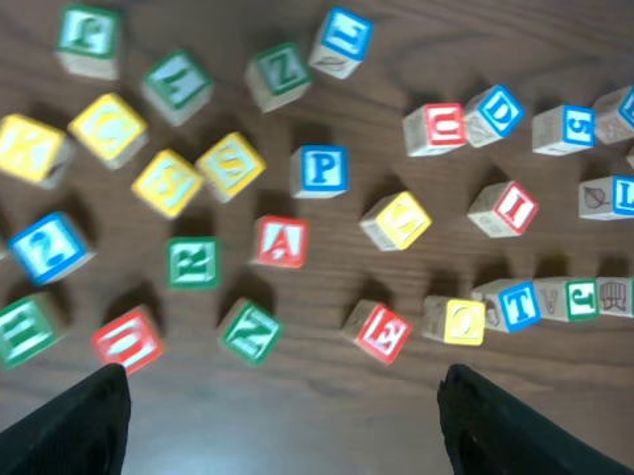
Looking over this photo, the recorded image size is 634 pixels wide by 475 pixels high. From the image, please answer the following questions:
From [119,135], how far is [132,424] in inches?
7.04

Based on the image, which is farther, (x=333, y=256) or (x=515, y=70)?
(x=515, y=70)

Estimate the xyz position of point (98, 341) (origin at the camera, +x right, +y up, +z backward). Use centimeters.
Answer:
(-12.3, -5.8, -23.0)

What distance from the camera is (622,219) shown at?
393 mm

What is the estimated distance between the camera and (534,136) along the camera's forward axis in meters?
0.366

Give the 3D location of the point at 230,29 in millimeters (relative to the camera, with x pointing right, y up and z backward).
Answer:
(-61, 145, -294)

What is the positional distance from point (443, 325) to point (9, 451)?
0.277 meters

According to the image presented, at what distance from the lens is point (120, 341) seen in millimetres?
234

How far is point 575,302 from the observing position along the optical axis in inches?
13.12

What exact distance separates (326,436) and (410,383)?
0.237 ft

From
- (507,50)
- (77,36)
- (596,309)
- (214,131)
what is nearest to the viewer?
(77,36)

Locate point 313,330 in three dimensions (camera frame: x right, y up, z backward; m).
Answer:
(-0.003, -0.065, -0.301)

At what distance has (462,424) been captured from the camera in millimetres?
83

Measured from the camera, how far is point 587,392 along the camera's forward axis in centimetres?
37.1

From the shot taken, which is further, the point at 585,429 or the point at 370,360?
the point at 585,429

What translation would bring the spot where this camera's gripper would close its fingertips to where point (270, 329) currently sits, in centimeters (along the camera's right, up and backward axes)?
(-2.0, -2.2, -16.6)

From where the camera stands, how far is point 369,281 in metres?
0.316

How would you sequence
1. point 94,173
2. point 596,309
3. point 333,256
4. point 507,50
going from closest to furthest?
point 94,173 < point 333,256 < point 596,309 < point 507,50

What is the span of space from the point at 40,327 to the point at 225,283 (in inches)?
4.35

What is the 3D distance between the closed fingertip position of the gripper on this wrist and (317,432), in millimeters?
227

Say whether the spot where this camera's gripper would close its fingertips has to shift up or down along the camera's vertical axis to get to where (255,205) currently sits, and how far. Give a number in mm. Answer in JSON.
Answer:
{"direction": "up", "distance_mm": 56}

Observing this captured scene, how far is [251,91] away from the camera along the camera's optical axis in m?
0.296

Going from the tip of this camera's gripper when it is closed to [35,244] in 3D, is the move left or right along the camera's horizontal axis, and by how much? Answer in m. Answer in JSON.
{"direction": "left", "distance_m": 0.146}

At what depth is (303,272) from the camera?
30.1 centimetres

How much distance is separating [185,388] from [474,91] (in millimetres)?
312

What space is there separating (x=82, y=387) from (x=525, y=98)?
0.389 m

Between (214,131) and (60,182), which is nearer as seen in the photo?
(60,182)
